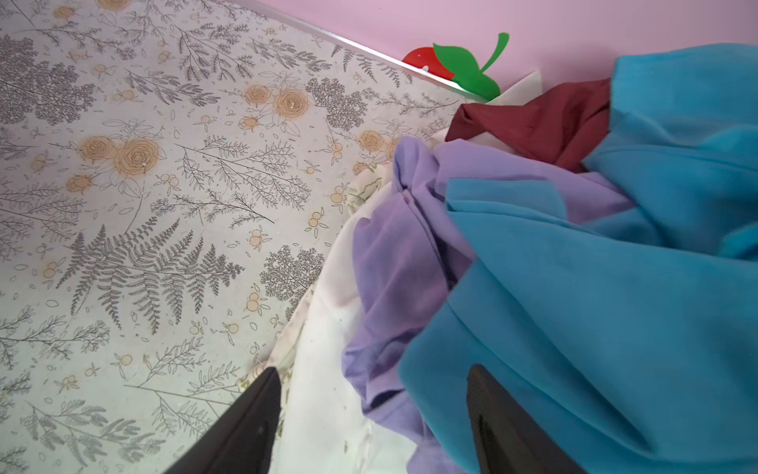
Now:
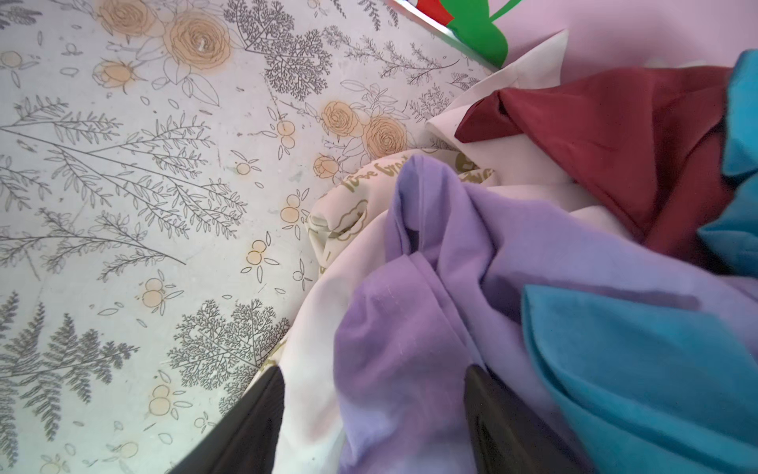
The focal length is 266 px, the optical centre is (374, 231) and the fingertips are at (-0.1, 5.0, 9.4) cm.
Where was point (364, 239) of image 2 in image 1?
[377, 195]
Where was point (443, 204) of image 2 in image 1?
[416, 158]
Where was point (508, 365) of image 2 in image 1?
[442, 226]
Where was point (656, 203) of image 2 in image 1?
[562, 152]
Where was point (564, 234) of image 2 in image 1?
[475, 156]
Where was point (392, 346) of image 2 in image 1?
[382, 229]
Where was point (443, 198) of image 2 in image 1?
[416, 156]
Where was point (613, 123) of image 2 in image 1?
[541, 114]
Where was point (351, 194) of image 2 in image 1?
[372, 174]
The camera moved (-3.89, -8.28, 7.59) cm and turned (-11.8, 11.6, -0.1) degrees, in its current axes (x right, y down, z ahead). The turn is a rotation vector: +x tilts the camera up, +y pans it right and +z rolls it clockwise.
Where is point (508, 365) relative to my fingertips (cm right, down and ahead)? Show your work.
Match in image 1: (442, 226)
Lens distortion: small
Without the rotation = (442, 226) rotated by (11.8, -11.6, 0.1) degrees = (388, 171)
Parallax in y = 171 - 365 = -194 px
Pixels from centre = 171 - 231 = -60 px
Depth = (focal length × move down - pixels from centre × move ahead) / parallax = (266 × (-8.28) - (-60) × 7.59) / (-194) = (-2202.48 - (-455.4)) / (-194) = -1747.08 / (-194) = 9.0 cm
Right of the camera ≈ 4.5 cm
Down from the camera ≈ 4.3 cm
Offset = (right, down, depth) - fingertips = (4.5, 4.3, 9.0) - (-0.1, 5.0, 9.4) = (4.6, -0.7, -0.4) cm
Between the fingers? maybe
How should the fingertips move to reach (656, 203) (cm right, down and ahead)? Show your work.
Match in image 1: (562, 152)
Lens distortion: small
Without the rotation = (562, 152) rotated by (11.8, -11.6, 0.1) degrees = (502, 101)
Parallax in x = 502 - 656 = -154 px
Pixels from centre = 502 - 374 = 128 px
Depth = (focal length × move right - pixels from centre × move ahead) / parallax = (266 × (-3.89) - 128 × 7.59) / (-154) = (-1034.74 - 971.52) / (-154) = -2006.26 / (-154) = 13.0 cm
Right of the camera = (x - centre x) × depth / focal length = (656 - 374) × 13.0 / 266 = 13.8 cm
Down from the camera = (y - centre y) × depth / focal length = (203 - 231) × 13.0 / 266 = -1.4 cm
Offset = (right, down, depth) - fingertips = (13.8, -1.4, 13.0) - (-0.1, 5.0, 9.4) = (13.9, -6.4, 3.6) cm
Between the fingers? no
